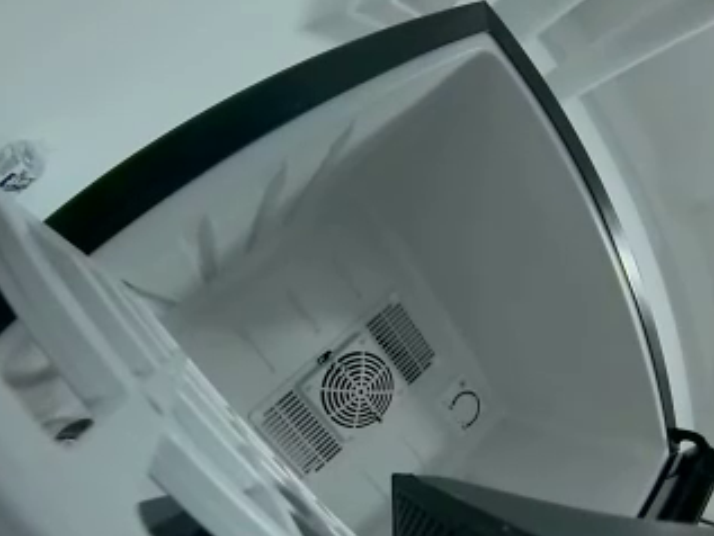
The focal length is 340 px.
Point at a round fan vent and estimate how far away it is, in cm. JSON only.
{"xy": [354, 390], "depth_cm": 34.6}
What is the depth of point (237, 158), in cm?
11.7
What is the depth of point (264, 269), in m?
0.324
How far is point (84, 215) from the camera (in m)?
0.101
